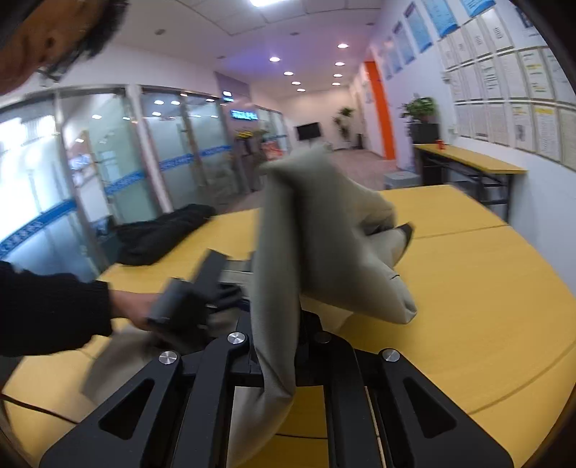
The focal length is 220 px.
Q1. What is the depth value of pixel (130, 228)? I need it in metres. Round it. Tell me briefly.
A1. Pixel (130, 228) lies at roughly 0.6 metres from the camera.

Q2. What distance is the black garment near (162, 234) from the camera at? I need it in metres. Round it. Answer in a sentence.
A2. In camera coordinates, the black garment near (162, 234) has a depth of 0.6 metres.

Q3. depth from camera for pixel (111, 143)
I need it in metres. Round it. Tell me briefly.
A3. Pixel (111, 143) has a depth from the camera of 2.0 metres.

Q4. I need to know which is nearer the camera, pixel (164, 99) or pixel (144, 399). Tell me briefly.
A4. Depth-wise, of pixel (164, 99) and pixel (144, 399), the nearer is pixel (144, 399).

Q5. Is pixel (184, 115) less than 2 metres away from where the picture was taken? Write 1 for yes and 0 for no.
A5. 0

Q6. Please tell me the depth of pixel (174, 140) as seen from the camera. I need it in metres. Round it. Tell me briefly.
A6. The distance from the camera to pixel (174, 140) is 2.7 metres.

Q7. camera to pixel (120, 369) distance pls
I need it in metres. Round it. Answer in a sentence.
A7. The estimated depth of pixel (120, 369) from the camera is 0.2 metres.

